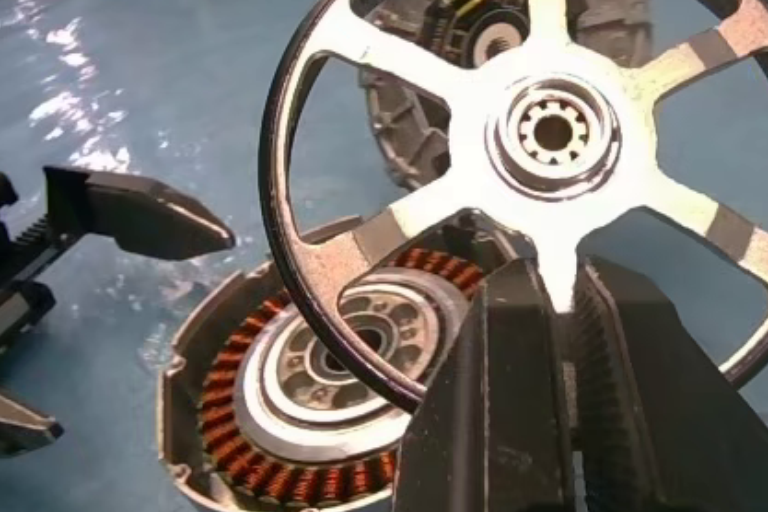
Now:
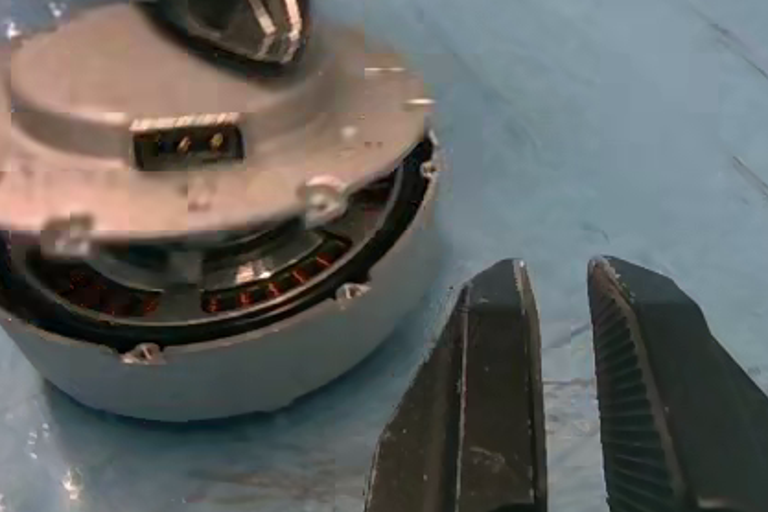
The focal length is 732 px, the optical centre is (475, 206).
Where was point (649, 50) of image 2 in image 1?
[741, 157]
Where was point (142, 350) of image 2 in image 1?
out of view
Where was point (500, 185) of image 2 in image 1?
hidden
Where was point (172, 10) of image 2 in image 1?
moved
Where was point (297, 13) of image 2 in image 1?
moved
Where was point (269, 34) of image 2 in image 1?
moved
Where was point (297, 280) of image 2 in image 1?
hidden
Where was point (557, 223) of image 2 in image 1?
hidden
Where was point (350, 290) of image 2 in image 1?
hidden
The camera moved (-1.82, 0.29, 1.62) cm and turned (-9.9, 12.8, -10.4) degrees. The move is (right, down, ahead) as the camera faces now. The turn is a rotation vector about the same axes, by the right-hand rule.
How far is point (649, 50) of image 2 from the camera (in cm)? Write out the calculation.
Match in image 1: (741, 157)
Lens distortion: small
Without the rotation = (741, 157) rotated by (9.9, -12.8, 10.4) degrees = (587, 67)
Shift in x = 587 - 649 = -62 px
Pixels from centre = 587 - 475 = 112 px
Depth = (focal length · move right - pixels from centre · move ahead) / shift = (732 · (-1.82) - 112 · 1.62) / (-62) = (-1332.24 - 181.44) / (-62) = -1513.68 / (-62) = 24.4 cm
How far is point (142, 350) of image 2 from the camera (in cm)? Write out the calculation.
Match in image 1: out of view, so can't triangulate
Depth by eye ≈ 12.1 cm
